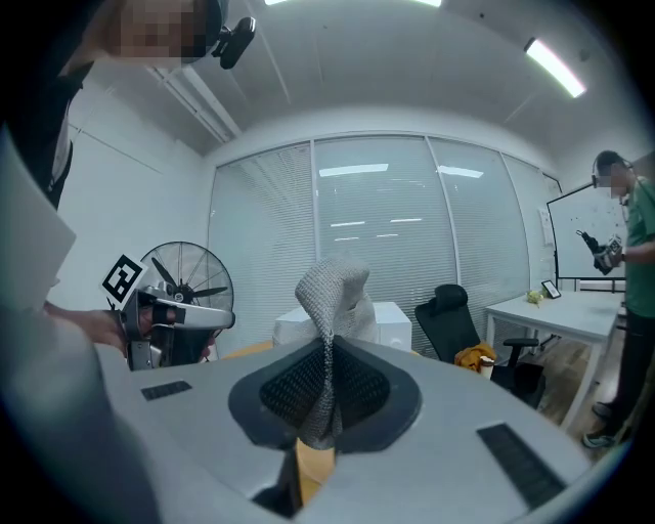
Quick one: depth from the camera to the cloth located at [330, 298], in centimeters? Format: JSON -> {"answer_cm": 10.6}
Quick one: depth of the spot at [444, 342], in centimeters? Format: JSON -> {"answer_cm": 75.2}
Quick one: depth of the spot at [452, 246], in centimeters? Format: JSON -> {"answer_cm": 102.2}
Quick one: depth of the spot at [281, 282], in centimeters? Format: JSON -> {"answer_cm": 115.9}
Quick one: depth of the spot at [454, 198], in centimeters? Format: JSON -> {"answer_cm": 103.5}
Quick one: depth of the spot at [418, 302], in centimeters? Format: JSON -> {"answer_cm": 103.3}
